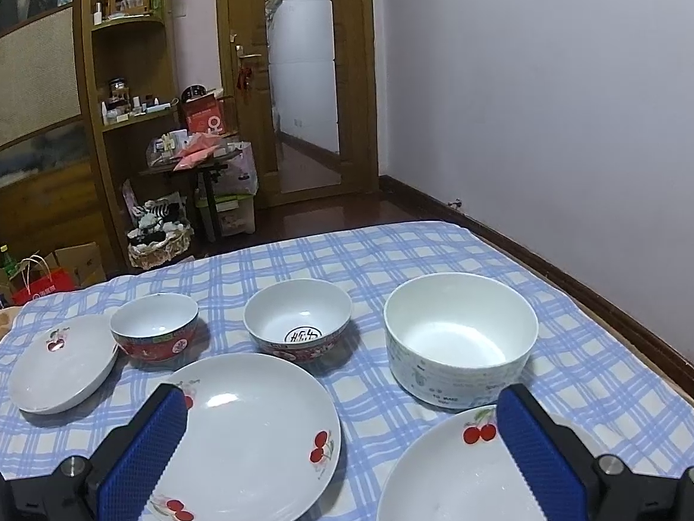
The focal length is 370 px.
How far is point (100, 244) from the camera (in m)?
1.30
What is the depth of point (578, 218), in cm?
106.2
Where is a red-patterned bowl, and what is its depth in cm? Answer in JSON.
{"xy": [163, 319], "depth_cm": 42.3}
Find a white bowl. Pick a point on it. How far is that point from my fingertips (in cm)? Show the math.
Where the fingertips would meet: pixel (345, 382), depth ≈ 12.9 cm
White bowl: pixel (295, 319), depth ≈ 42.5 cm
Ahead = object depth - fingertip depth = 42.5 - 12.9 = 29.6 cm
Right of the fingertips ≈ -5.5 cm
Down from the fingertips ≈ 0.8 cm
Straight-line distance = √(ahead² + right² + down²) = √(29.6² + (-5.5)² + 0.8²) = 30.1 cm
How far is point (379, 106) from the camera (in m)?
2.12
